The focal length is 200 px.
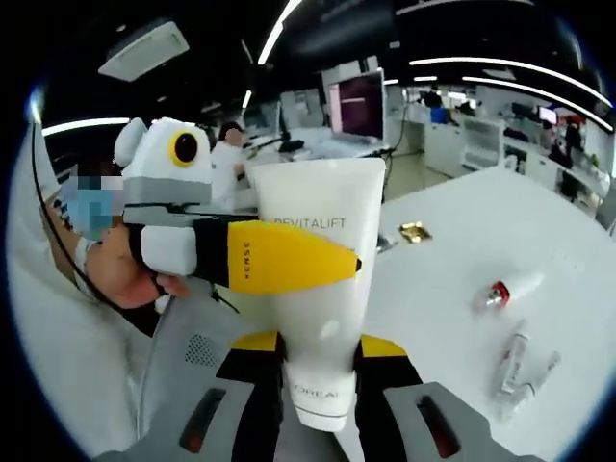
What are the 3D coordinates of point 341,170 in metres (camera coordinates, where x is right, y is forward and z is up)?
(0.008, 0.074, 0.027)

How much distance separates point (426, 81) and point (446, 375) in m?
5.13

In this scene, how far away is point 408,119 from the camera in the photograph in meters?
2.56

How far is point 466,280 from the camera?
0.28 metres

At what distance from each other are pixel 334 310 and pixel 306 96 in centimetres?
474.0

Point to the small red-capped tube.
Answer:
(508, 289)

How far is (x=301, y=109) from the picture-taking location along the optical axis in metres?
3.73

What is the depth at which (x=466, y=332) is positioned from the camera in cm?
21.0

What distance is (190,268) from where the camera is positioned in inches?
2.69

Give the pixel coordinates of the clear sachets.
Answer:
(520, 360)

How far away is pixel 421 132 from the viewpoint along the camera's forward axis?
287.1 cm

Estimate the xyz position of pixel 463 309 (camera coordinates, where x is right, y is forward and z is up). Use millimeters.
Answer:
(215, 240, -103)

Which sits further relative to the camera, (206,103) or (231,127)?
(206,103)

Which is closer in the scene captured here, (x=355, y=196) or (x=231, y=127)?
(x=355, y=196)

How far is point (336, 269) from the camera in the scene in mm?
69

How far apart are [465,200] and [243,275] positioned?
0.63 meters

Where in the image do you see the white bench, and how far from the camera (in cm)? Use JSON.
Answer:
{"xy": [462, 242], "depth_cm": 35.4}

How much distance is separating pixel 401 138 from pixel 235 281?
3.77 metres

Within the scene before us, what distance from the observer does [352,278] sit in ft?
0.26

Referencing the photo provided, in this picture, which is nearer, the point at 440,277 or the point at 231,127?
the point at 440,277
